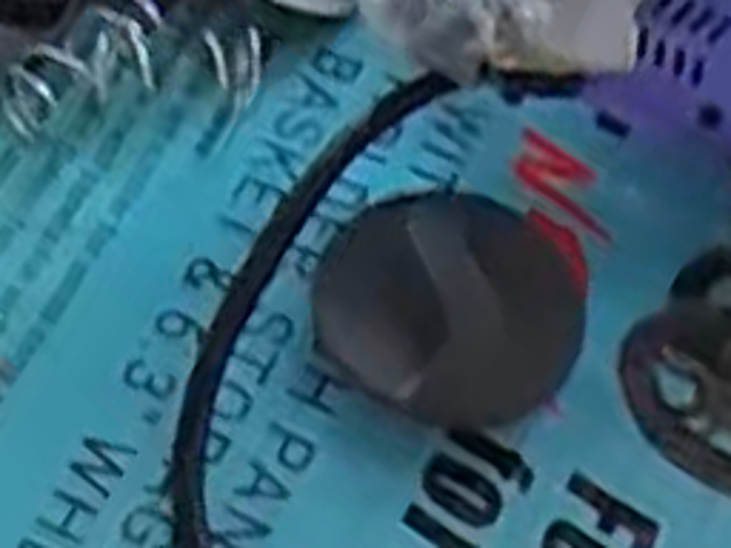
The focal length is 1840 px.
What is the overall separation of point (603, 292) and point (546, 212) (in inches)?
1.02

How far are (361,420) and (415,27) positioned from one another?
86 millimetres

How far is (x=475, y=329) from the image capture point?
38.3cm

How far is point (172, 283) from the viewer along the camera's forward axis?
40.7 centimetres

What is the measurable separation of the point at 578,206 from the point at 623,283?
0.079 feet

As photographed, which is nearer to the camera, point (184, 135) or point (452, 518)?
point (452, 518)

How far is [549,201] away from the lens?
0.437 m

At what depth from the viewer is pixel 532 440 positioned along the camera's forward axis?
39.6cm

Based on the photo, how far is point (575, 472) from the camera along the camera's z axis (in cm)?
39.3

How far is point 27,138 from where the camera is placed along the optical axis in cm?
42.0

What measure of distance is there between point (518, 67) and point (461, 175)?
0.184 ft

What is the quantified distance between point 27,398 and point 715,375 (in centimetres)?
15.1

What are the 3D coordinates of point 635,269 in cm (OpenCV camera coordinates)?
(6.1, -0.1, 42.7)

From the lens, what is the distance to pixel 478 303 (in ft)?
1.261

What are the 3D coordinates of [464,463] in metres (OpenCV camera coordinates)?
(0.021, 0.040, 0.390)

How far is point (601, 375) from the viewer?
40.9 cm

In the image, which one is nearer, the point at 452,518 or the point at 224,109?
the point at 452,518

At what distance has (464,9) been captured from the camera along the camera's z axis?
386mm

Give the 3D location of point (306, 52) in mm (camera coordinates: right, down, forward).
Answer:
(-14, -53, 448)

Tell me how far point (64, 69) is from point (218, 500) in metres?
0.115
